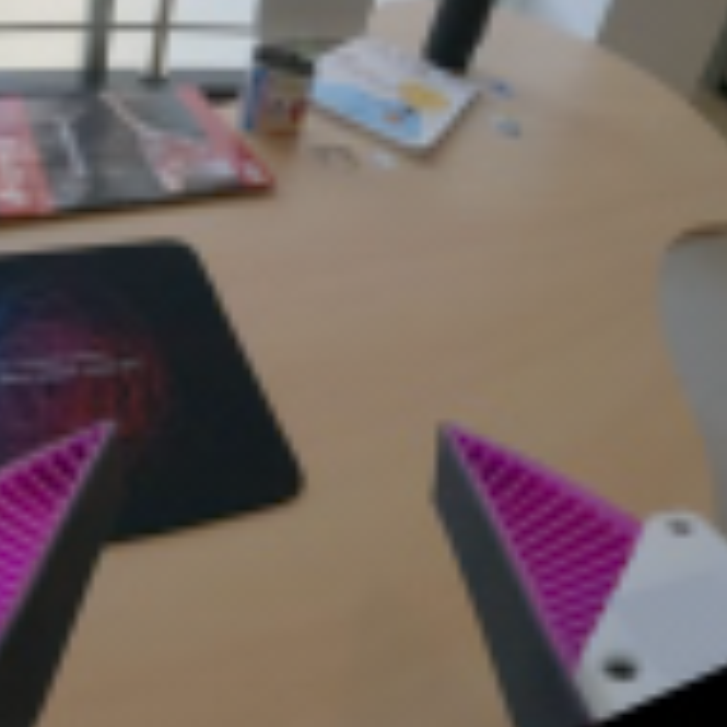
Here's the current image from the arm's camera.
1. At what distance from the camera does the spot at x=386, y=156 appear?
approximately 28.7 in
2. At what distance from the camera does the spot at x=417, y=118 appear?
approximately 31.4 in
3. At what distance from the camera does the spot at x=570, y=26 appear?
approximately 83.2 in
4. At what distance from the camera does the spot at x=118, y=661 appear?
approximately 12.3 in
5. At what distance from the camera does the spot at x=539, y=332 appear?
approximately 23.4 in
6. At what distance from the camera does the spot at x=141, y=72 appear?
approximately 74.4 in
